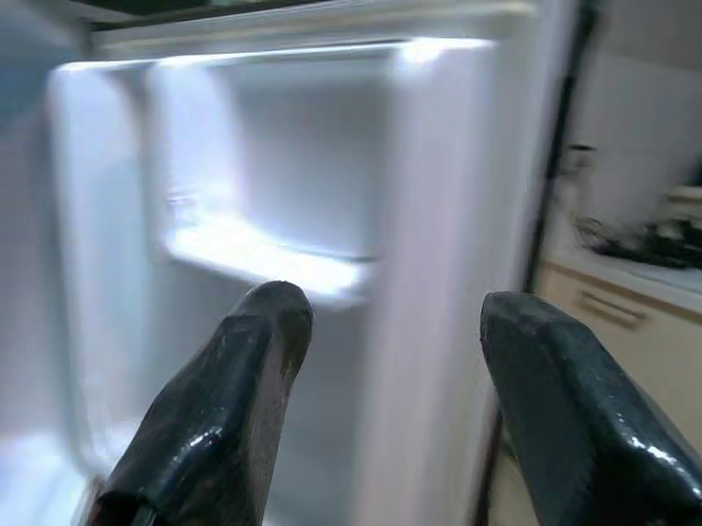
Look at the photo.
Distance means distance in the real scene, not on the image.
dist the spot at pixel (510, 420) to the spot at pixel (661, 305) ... 128 cm
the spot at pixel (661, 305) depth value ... 111 cm
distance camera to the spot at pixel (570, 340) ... 7 cm
